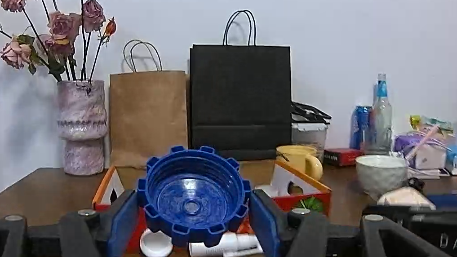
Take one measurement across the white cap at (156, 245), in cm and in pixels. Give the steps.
True size ≈ 4.3 cm
Endpoints: (139, 241), (172, 250)
Size in the image = √((172 - 139)² + (250 - 241)²) = 34 px
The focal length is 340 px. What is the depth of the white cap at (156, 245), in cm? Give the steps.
Distance = focal length · true size / size in the image = 340 · 4.3 / 34 = 43.0 cm
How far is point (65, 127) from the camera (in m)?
0.787
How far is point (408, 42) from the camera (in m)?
0.947
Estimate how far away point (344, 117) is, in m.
0.957
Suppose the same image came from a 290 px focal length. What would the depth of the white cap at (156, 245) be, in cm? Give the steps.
Distance = focal length · true size / size in the image = 290 · 4.3 / 34 = 36.7 cm
